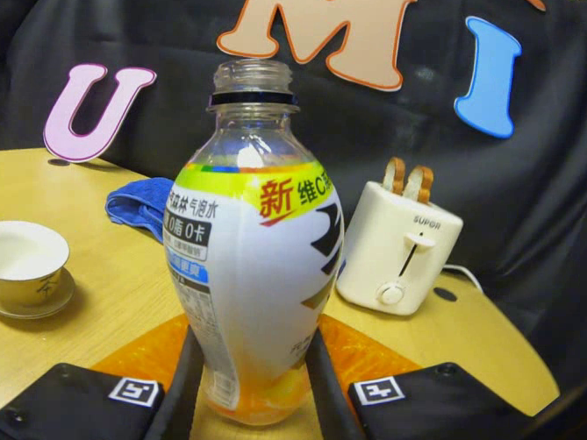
Would point (152, 351) be farther from the viewpoint than point (458, 269)?
=> no
Where in the image do you see the white toaster, and how far from the camera (in cm)?
=> (397, 245), 29.8 cm
Locate the blue towel and estimate the distance from the camera (cm).
=> (139, 205), 34.9 cm
